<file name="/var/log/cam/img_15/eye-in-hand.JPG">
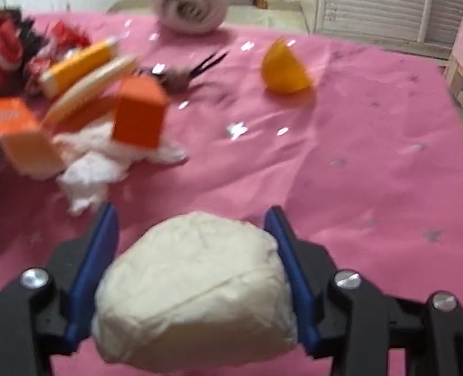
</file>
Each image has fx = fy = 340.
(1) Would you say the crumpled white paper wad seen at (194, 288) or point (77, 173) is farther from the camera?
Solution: point (77, 173)
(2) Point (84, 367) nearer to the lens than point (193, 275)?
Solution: no
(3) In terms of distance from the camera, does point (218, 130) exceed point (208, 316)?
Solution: yes
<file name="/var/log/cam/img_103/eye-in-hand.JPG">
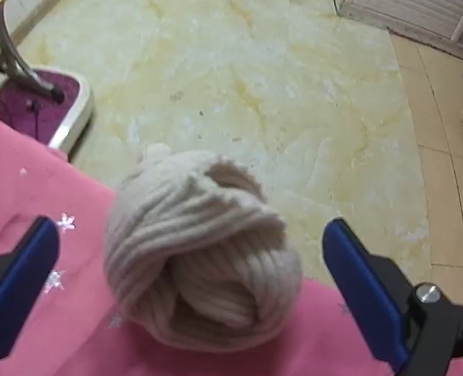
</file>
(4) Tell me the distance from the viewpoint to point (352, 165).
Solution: approximately 115.8 cm
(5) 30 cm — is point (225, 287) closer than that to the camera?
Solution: yes
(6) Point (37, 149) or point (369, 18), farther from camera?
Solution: point (369, 18)
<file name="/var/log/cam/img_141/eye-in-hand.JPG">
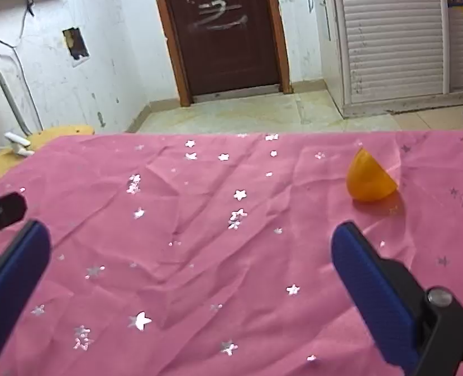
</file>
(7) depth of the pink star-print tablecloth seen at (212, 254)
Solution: approximately 23.4 cm
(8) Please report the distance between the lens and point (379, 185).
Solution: approximately 23.7 cm
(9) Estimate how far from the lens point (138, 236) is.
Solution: approximately 26.1 cm
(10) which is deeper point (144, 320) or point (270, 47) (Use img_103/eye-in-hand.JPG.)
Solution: point (270, 47)
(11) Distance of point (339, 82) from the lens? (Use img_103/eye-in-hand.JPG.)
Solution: approximately 136.3 cm
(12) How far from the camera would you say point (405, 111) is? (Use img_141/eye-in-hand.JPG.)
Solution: approximately 197.5 cm
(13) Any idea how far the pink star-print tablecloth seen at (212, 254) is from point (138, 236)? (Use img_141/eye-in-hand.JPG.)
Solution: approximately 6.6 cm
